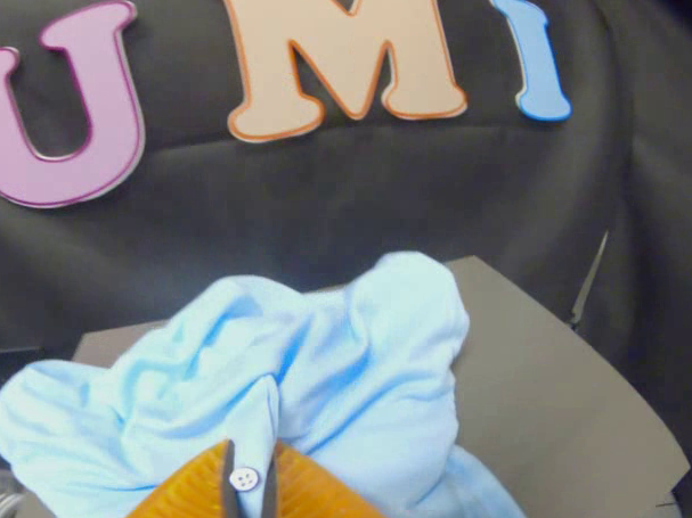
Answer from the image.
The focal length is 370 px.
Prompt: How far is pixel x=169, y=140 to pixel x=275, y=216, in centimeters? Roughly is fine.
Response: Roughly 18 centimeters in a straight line.

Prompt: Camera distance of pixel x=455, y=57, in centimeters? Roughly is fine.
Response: The camera is 45 centimeters from pixel x=455, y=57.

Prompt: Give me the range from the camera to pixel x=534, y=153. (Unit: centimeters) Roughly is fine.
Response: Its depth is about 57 centimeters.

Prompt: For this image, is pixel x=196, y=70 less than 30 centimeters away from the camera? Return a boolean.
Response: false

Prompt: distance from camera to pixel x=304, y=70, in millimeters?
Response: It's 400 millimeters away.

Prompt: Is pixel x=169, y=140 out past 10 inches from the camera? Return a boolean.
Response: true

